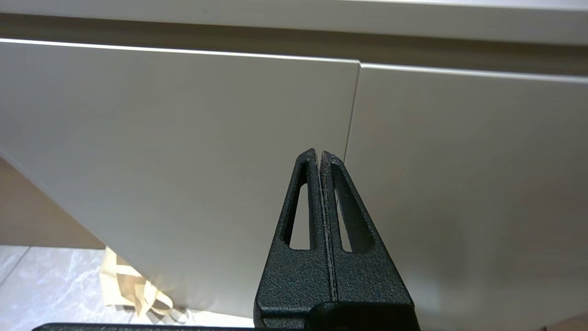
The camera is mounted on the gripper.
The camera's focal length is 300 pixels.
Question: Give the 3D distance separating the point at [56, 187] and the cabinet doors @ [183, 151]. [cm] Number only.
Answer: 28.4

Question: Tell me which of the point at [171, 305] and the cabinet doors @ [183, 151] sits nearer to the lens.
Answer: cabinet doors @ [183, 151]

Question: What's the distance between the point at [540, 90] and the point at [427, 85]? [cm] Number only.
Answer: 9.1

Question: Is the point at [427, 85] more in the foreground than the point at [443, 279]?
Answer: yes

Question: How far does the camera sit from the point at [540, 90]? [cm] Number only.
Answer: 24.6

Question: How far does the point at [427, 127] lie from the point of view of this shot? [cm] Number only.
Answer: 28.8

